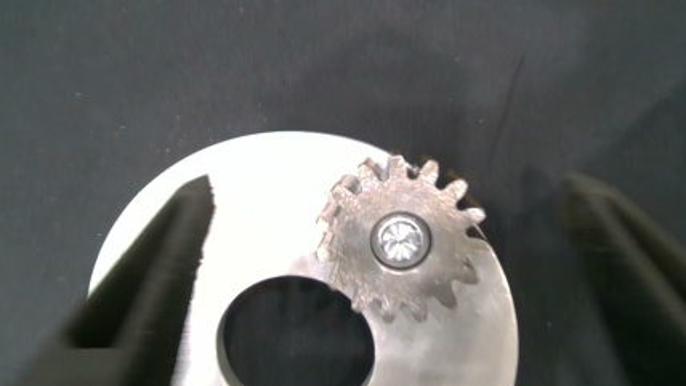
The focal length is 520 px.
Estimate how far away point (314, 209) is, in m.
0.153
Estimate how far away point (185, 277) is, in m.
0.101
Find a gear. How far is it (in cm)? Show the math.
Position in the image: (395, 245)
Edges: (394, 317), (408, 163)
Size in pixels = √((408 − 394)² + (317 − 163)²) = 155 px
Real size ≈ 3.7 cm
Depth = focal length × real size / size in pixels = 520 × 3.7 / 155 = 12.4 cm
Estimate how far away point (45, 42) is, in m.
0.160
